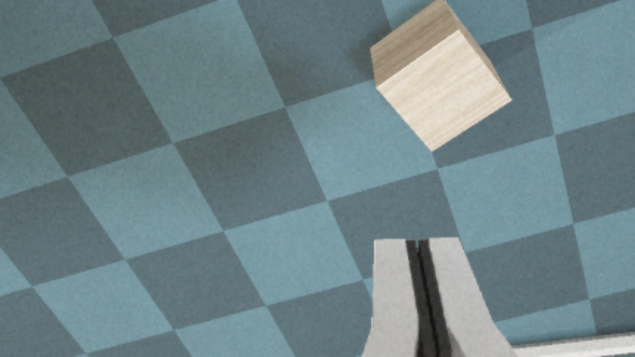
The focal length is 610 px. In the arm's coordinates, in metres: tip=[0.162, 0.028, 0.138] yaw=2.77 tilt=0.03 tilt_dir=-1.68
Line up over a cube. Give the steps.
Cube: pixel (436, 75)
Going straight down, the gripper lands at: (377, 57)
Error right in the image: about 0.016 m
Error up in the image: about 0.007 m (as if seen from straight overhead; perspective puts the point's pixel below the landing spot)
Image right, in the arm's axes = (cos(yaw), sin(yaw)) = (cos(2.77), sin(2.77)) = (-0.932, 0.363)
Image up, in the arm's axes = (-sin(yaw), cos(yaw)) = (-0.363, -0.932)
Move = error right * image right + error up * image up = 0.016 * (-0.932, 0.363) + 0.007 * (-0.363, -0.932) = (-0.017, -0.001) m
Target = tip + move = (0.162, 0.028) + (-0.017, -0.001) = (0.145, 0.027) m
Distance to move = sqrt((-0.017)^2 + (-0.001)^2) = 0.017 m
Already lined up (within 0.02 m)? 0.017 < 0.02, so yes
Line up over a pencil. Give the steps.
Pencil: pixel (616, 344)
Going straight down, the gripper lands at: (377, 57)
Error right in the image: about 0.116 m
Error up in the image: about -0.148 m
Image right, in the arm's axes = (cos(yaw), sin(yaw)) = (cos(2.77), sin(2.77)) = (-0.932, 0.363)
Image up, in the arm's axes = (-sin(yaw), cos(yaw)) = (-0.363, -0.932)
Move = error right * image right + error up * image up = 0.116 * (-0.932, 0.363) + (-0.148) * (-0.363, -0.932) = (-0.054, 0.180) m
Target = tip + move = (0.162, 0.028) + (-0.054, 0.180) = (0.108, 0.208) m
Distance to move = sqrt((-0.054)^2 + 0.180^2) = 0.188 m
Already lined up (within 0.02 m)? 0.188 >= 0.02, so no
